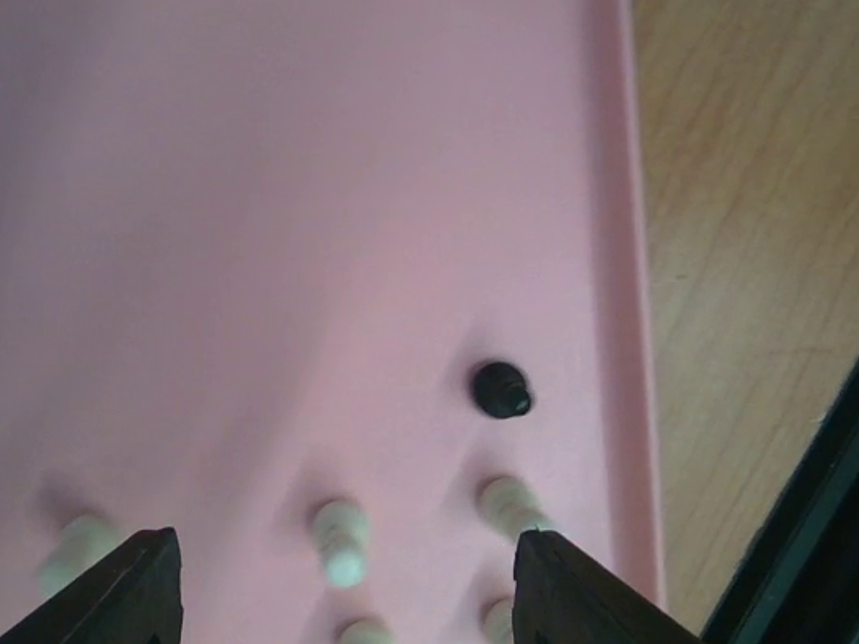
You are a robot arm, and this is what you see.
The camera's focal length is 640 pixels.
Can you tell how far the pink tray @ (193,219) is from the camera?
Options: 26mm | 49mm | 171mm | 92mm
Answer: 171mm
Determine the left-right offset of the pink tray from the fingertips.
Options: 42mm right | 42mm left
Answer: 42mm left
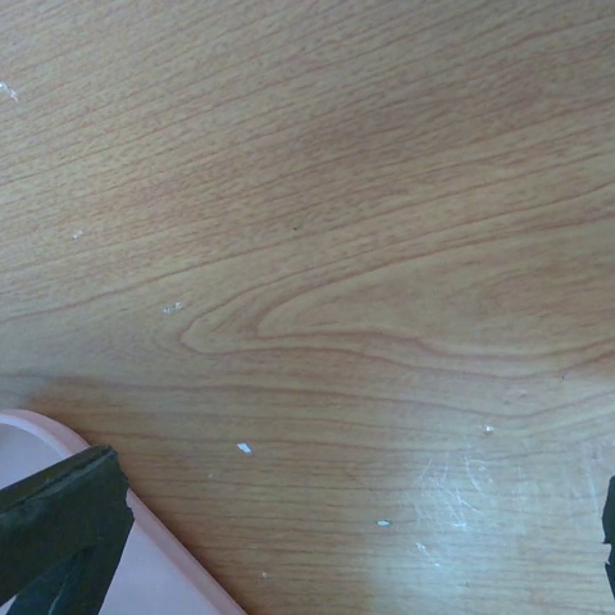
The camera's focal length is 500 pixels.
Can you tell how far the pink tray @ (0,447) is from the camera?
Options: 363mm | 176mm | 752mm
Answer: 176mm
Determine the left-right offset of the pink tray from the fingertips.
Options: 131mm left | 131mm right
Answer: 131mm left
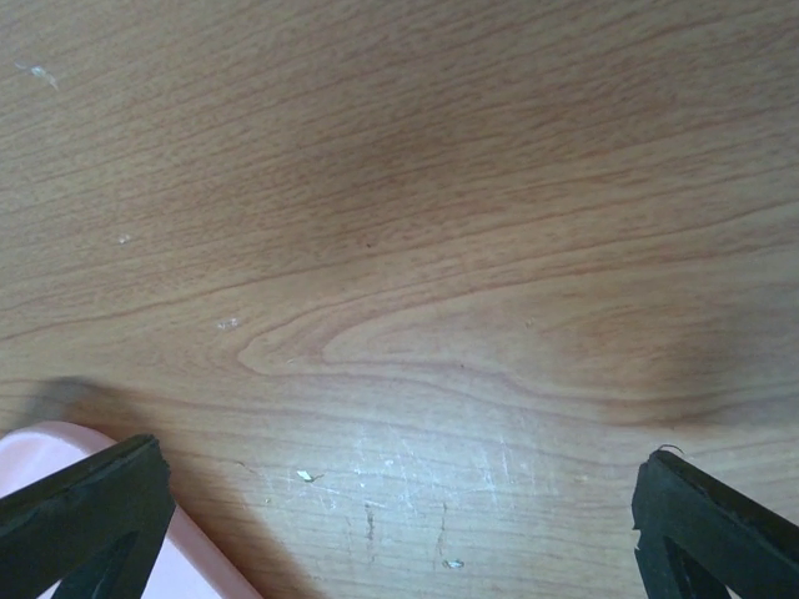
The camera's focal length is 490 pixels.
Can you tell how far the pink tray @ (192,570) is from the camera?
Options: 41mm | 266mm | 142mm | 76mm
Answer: 142mm
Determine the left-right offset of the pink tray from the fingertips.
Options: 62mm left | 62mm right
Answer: 62mm left
